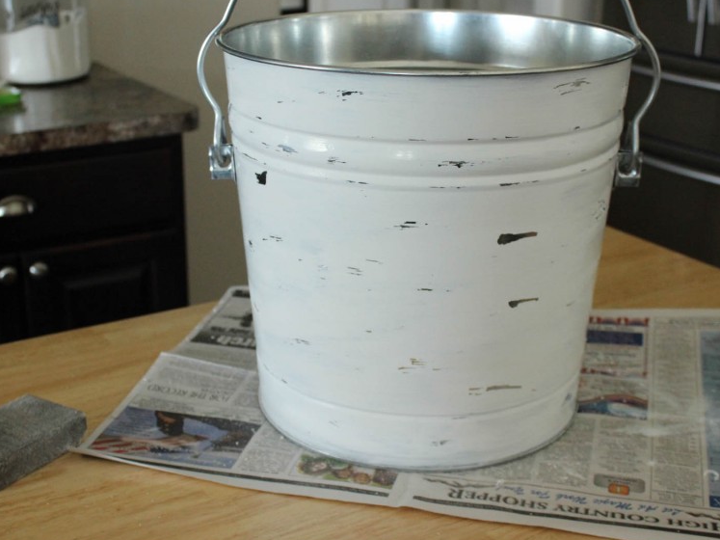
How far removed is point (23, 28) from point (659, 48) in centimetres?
161

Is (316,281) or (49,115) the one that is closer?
(316,281)

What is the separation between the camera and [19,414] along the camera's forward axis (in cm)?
82

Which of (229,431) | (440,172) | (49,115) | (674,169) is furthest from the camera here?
(674,169)

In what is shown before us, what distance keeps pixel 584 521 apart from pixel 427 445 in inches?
5.2

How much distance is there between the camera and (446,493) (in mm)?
759

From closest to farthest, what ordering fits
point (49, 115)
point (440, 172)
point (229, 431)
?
point (440, 172)
point (229, 431)
point (49, 115)

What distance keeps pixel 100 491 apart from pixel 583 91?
1.53 ft

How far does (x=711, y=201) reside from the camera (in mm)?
2566

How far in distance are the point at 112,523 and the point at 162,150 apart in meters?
1.02

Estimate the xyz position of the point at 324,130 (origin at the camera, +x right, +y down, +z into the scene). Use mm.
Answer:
(-25, -97, 693)

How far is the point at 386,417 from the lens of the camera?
0.78m

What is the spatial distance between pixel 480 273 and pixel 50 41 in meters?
1.31

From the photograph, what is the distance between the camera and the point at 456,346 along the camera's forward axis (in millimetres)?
748

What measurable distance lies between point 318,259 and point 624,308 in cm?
50

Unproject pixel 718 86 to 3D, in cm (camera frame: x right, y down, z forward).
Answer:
(86, -44, 243)

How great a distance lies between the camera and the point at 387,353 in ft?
2.47

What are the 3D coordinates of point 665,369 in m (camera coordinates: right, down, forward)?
(0.30, 0.10, 0.97)

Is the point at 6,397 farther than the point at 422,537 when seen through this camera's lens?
Yes

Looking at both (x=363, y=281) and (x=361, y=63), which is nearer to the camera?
(x=363, y=281)

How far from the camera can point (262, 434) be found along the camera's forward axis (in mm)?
841

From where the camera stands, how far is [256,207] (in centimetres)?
77

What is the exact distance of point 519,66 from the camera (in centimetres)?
92
